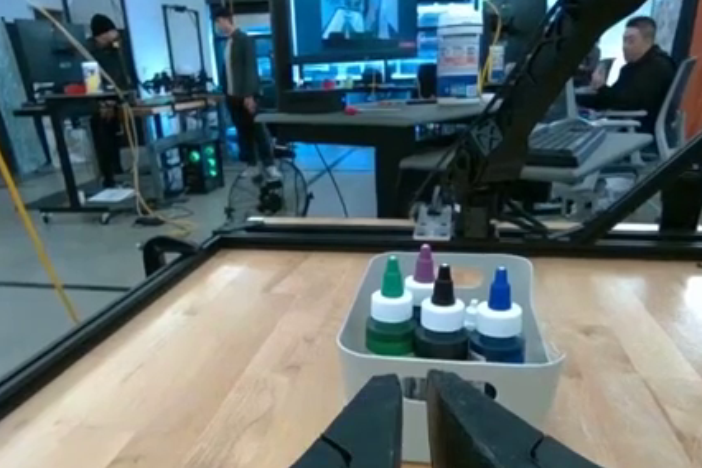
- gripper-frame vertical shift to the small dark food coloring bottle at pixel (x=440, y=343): Down 8.9 centimeters.
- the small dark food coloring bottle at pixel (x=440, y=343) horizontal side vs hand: Right.
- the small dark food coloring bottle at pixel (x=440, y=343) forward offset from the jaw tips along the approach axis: 20.7 centimeters.
